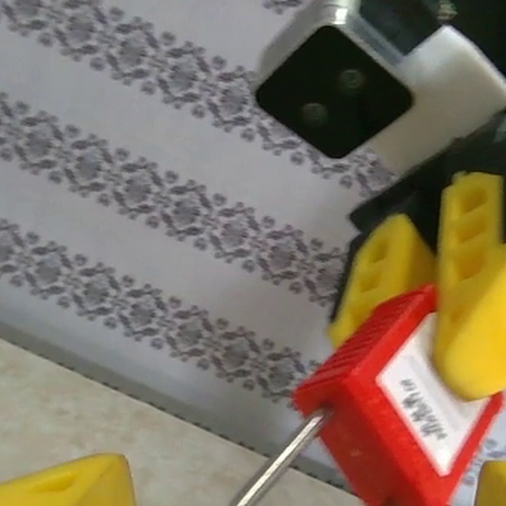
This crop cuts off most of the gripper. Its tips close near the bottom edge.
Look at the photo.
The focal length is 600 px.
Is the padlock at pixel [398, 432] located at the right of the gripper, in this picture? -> yep
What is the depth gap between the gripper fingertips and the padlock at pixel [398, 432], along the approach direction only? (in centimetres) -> ~2.9 cm
